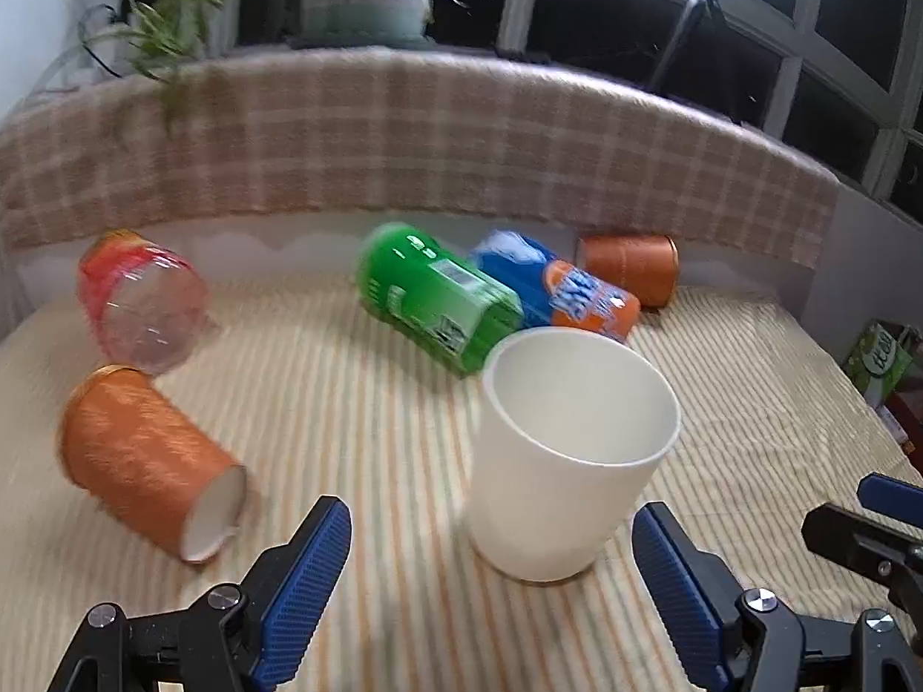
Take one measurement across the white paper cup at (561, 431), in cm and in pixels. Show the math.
Actual size ≈ 11.3 cm
Opposite edges: (484, 557), (617, 342)
Size in pixels = sqrt((617 - 484)^2 + (557 - 342)^2) = 253 px
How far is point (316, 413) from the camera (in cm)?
26.1
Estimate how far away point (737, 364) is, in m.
0.37
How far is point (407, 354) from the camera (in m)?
0.32
